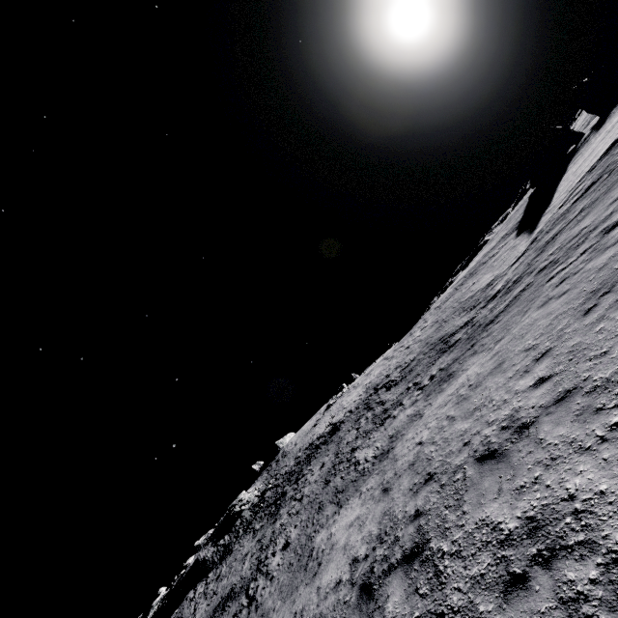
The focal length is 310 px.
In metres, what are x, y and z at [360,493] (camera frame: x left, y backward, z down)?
(-2.37, -14.19, 8.49)

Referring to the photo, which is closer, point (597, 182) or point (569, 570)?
point (569, 570)

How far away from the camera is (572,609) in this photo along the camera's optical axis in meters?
2.90

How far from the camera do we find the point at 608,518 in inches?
125

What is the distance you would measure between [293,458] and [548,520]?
46392mm

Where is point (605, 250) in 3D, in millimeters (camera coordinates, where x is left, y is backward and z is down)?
(-7838, -8156, -1542)

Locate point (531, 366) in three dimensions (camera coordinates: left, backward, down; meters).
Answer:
(-5.29, -7.35, 1.37)

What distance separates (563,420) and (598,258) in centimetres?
581

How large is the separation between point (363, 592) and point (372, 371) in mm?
41782

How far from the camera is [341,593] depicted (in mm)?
8000

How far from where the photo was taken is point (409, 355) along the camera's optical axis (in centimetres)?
2889

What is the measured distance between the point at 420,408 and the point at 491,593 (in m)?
11.8

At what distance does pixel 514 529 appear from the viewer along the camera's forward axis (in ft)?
13.9

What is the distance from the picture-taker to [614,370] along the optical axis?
4.75 m

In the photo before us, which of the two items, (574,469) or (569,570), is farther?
(574,469)

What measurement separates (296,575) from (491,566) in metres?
13.2

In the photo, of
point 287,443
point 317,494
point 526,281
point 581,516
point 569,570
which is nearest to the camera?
point 569,570

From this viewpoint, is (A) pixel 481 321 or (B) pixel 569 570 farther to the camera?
(A) pixel 481 321

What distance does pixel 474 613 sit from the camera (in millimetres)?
3861

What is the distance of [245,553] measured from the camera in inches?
1120

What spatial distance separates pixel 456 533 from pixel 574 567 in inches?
99.9

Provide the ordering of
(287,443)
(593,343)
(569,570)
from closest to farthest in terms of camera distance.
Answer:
(569,570) < (593,343) < (287,443)

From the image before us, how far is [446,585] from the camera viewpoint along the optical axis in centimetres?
465
